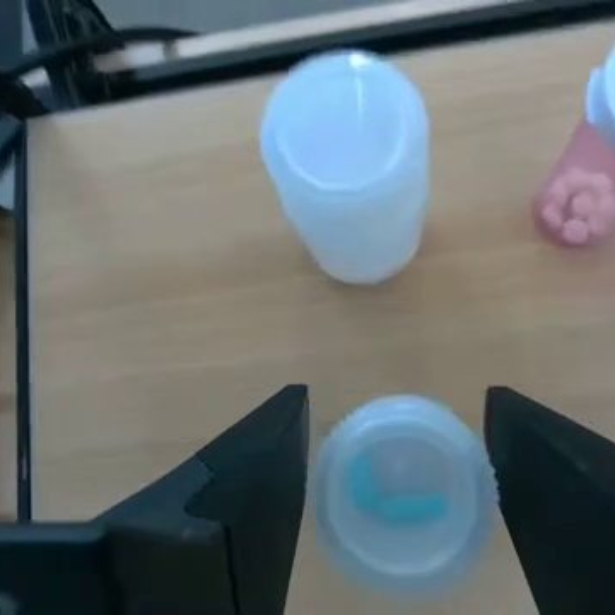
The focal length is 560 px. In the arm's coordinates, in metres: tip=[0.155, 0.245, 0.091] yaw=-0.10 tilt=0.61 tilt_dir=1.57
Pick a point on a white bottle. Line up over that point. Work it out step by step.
White bottle: at (347, 163)
Going straight down, the gripper lands at: (399, 408)
Gap right in the picture ≈ -0.009 m
Gap up in the picture ≈ 0.043 m
Picture right, in the arm's axes = (cos(yaw), sin(yaw)) = (cos(-0.10), sin(-0.10)) = (0.995, -0.100)
Picture up, in the arm's axes = (-sin(yaw), cos(yaw)) = (0.100, 0.995)
Move = gap right · picture right + gap up · picture up = -0.009 · (0.995, -0.100) + 0.043 · (0.100, 0.995) = (-0.005, 0.044) m
Target = tip + move = (0.155, 0.245) + (-0.005, 0.044) = (0.150, 0.289) m
Length of the move = √((-0.005)² + 0.044²) = 0.044 m
Lined up already (within 0.02 m)? 0.044 ≥ 0.02, so no
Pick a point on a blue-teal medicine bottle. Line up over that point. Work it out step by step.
Blue-teal medicine bottle: at (398, 492)
Going straight down, the gripper lands at: (399, 408)
Gap right in the picture ≈ 0.000 m
Gap up in the picture ≈ -0.015 m
Picture right, in the arm's axes = (cos(yaw), sin(yaw)) = (cos(-0.10), sin(-0.10)) = (0.995, -0.100)
Picture up, in the arm's axes = (-sin(yaw), cos(yaw)) = (0.100, 0.995)
Move = gap right · picture right + gap up · picture up = 0.000 · (0.995, -0.100) + (-0.015) · (0.100, 0.995) = (-0.002, -0.015) m
Target = tip + move = (0.155, 0.245) + (-0.002, -0.015) = (0.153, 0.230) m
Length of the move = √((-0.002)² + (-0.015)²) = 0.015 m
Lined up already (within 0.02 m)? 0.015 < 0.02, so yes
